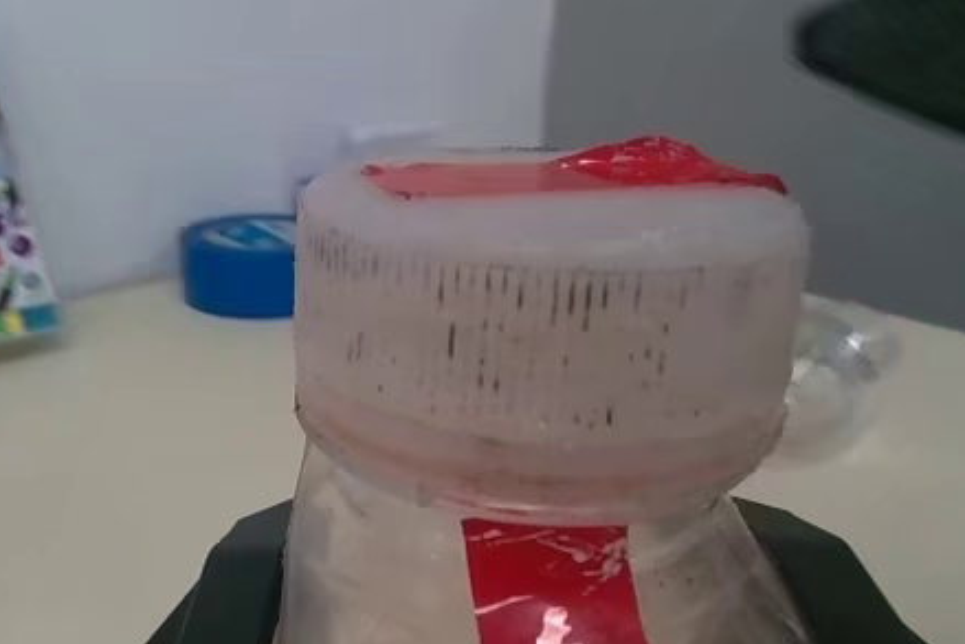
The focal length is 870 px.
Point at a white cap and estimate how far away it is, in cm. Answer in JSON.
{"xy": [559, 354], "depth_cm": 5.7}
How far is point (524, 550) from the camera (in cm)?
6.4
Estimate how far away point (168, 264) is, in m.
0.636
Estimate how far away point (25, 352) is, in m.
0.512
